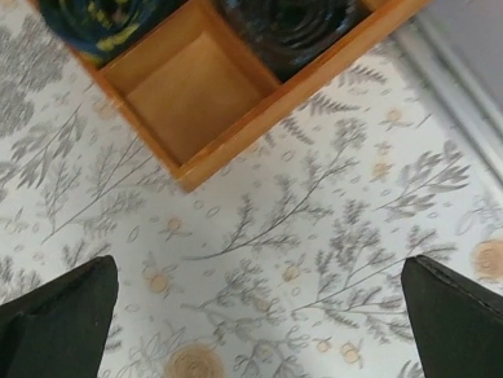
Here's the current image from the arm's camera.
Question: tool tip to the orange compartment tray located at (206,167), distance please
[millimetres] Roughly is fine.
Answer: 194 millimetres

